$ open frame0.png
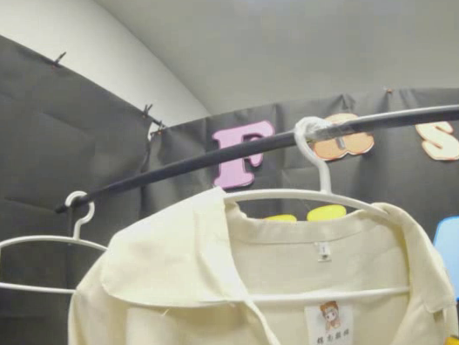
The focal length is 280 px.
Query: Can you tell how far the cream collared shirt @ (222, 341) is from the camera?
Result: Around 6.4 inches
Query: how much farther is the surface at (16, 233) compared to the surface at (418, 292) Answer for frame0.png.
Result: Around 18.7 inches
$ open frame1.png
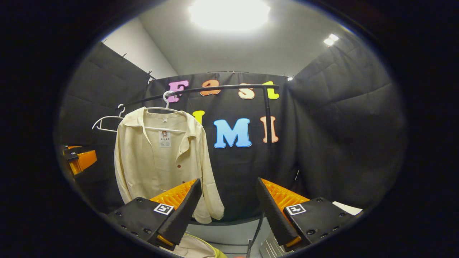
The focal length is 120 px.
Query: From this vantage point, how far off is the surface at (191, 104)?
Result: Around 44.5 inches
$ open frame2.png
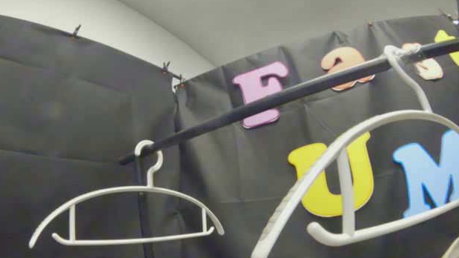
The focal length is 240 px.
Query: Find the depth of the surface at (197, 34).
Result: Around 103.5 inches
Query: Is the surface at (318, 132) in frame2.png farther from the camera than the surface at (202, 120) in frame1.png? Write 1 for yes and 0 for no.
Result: 0
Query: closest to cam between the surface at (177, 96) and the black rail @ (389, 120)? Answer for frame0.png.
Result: The black rail @ (389, 120)
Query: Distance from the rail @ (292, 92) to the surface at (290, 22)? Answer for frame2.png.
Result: Around 104.9 inches
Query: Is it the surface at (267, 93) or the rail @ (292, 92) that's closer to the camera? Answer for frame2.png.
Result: The rail @ (292, 92)
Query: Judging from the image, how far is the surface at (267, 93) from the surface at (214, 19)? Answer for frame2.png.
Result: Around 71.0 inches
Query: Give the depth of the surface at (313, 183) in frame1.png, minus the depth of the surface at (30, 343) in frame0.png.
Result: 4.1 inches
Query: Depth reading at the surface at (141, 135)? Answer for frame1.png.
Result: Around 13.3 inches
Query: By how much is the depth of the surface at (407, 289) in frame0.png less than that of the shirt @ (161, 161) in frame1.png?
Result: 7.2 inches
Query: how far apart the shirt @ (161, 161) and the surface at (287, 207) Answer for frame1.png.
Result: Around 18.9 inches
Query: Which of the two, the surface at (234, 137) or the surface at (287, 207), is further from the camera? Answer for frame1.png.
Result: The surface at (234, 137)
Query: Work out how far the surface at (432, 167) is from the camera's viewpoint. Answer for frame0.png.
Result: Around 31.1 inches
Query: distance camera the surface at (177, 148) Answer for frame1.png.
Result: Around 17.9 inches
